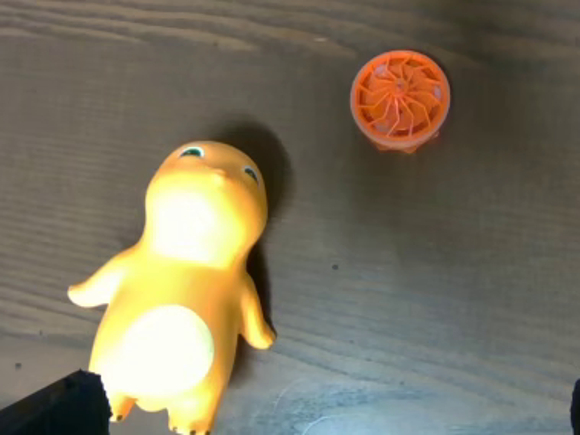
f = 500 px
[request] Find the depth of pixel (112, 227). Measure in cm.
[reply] ~30.9 centimeters
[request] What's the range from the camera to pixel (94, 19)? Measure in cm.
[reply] ~33.2 centimeters
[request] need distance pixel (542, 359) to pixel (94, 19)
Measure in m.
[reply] ~0.336 meters
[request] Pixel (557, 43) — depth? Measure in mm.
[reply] ~261 millimeters
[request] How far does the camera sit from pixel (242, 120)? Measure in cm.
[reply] ~29.8 centimeters
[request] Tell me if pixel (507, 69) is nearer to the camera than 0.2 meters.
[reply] no
